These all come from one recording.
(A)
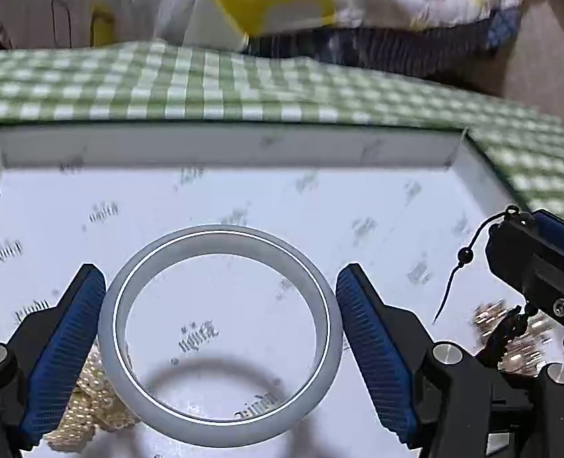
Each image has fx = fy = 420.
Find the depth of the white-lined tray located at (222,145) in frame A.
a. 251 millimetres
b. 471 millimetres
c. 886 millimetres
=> a
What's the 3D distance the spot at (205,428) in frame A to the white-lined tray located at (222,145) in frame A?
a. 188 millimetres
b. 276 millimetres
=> a
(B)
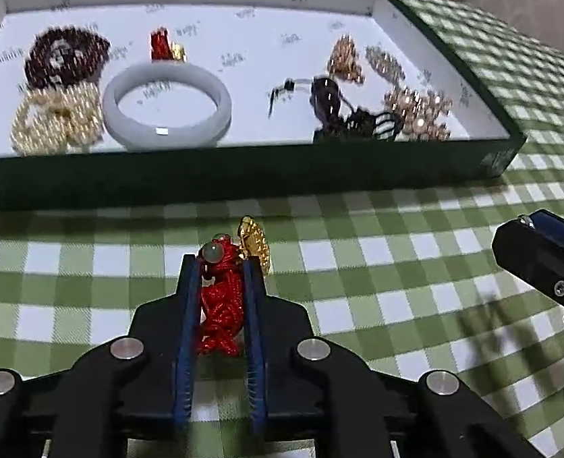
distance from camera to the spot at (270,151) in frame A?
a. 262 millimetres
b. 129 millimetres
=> a
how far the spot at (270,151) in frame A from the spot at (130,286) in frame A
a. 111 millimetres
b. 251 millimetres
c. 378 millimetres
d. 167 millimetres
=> d
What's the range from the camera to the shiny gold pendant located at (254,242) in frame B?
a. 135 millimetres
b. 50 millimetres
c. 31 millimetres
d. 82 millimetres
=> a
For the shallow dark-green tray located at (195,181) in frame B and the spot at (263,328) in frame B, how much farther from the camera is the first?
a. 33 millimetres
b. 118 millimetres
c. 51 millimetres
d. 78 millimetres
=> d
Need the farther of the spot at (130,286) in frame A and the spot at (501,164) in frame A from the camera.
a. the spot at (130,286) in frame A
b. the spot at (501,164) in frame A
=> b
